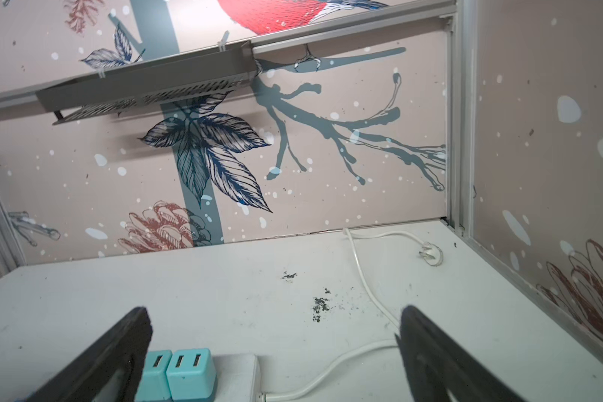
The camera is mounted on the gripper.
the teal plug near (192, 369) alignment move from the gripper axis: 3 in left / 7 in down.
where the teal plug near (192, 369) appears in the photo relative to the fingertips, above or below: Below.
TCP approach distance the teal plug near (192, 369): 3 in.
